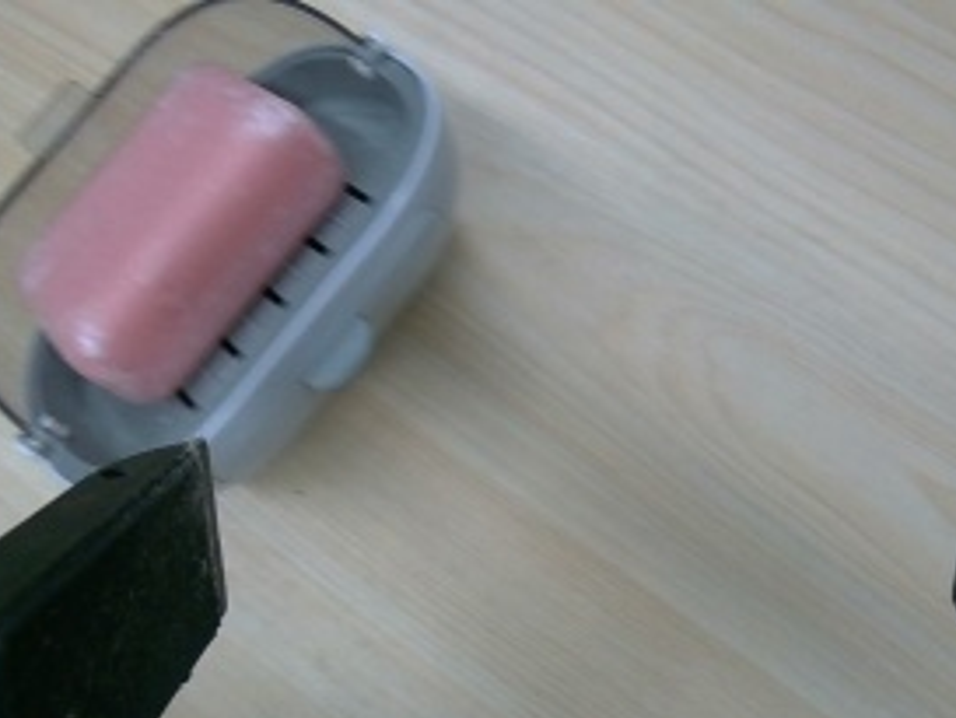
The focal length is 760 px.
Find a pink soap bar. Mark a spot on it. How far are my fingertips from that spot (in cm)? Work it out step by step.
Where the fingertips would meet: at (580, 464), depth ≈ 11.2 cm
Pink soap bar: at (152, 260), depth ≈ 17.6 cm
Ahead = object depth - fingertip depth = 17.6 - 11.2 = 6.4 cm
Right of the fingertips ≈ -9.4 cm
Down from the fingertips ≈ -4.3 cm
Total distance = √(ahead² + right² + down²) = √(6.4² + (-9.4)² + (-4.3)²) = 12.2 cm
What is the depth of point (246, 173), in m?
0.178
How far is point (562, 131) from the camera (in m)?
0.230
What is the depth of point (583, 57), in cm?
23.2
